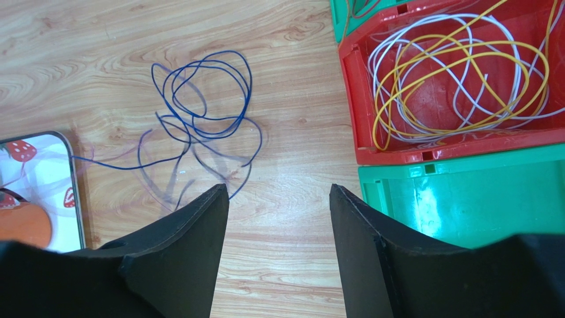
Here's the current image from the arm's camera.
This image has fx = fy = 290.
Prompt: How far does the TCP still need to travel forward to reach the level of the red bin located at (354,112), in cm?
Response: 12.5 cm

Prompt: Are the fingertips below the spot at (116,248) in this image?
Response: No

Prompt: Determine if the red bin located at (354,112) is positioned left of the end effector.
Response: No

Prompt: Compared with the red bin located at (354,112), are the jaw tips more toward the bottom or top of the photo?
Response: Bottom

